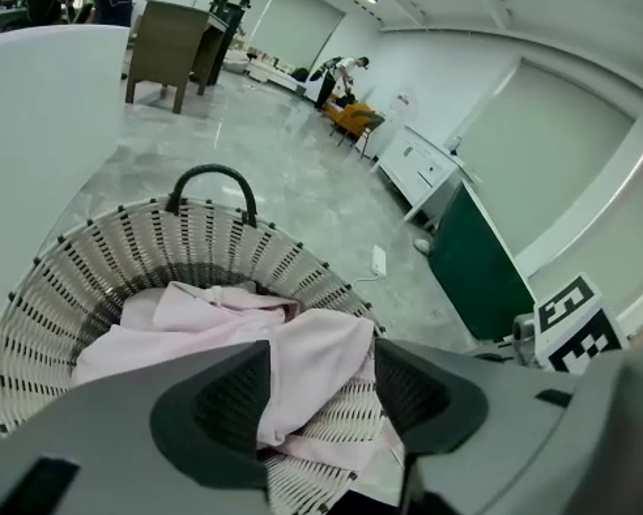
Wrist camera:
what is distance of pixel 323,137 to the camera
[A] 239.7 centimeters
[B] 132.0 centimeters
A
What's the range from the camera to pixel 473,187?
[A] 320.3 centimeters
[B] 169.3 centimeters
B
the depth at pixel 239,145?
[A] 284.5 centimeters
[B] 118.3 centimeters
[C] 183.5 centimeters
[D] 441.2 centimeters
B
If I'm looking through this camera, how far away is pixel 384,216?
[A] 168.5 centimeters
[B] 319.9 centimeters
A
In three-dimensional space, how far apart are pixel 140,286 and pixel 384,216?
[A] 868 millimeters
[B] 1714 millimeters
B
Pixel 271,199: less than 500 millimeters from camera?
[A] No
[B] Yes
A
